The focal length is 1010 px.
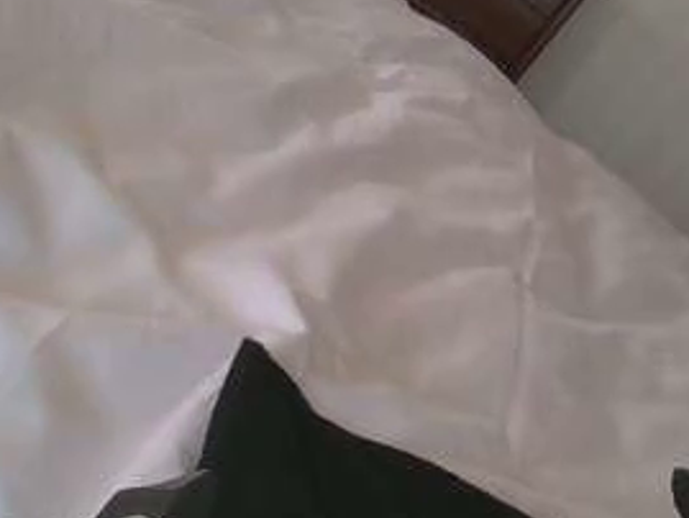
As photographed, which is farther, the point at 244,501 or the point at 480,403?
the point at 480,403

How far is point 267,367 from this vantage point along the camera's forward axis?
0.382 m

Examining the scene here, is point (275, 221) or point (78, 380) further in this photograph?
point (275, 221)

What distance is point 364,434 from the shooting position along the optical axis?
42.2 cm

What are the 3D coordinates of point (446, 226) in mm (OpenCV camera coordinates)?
(75, -23, 736)

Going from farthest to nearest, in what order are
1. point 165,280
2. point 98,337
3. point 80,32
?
point 80,32 → point 165,280 → point 98,337

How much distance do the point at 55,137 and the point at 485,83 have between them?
3.000 ft

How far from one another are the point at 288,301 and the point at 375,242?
0.168 metres

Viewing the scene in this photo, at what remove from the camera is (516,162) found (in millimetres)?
1063

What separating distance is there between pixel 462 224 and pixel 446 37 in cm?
70.7

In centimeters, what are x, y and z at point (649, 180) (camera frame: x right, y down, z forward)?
(107.9, -27.6, 353.0)

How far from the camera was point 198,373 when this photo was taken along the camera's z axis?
15.12 inches

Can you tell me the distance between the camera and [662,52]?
3392 millimetres

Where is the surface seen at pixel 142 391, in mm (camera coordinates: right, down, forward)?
(-70, 46, 357)

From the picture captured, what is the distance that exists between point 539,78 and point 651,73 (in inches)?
15.10

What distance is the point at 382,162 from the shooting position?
30.41 inches

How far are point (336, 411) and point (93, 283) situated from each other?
0.363 feet

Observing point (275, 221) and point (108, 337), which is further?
point (275, 221)

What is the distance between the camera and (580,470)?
1.819 feet

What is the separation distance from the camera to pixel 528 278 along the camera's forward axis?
2.558 feet

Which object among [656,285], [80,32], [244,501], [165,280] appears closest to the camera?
[244,501]

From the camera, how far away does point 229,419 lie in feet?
1.138

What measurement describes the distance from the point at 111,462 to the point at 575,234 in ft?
2.526
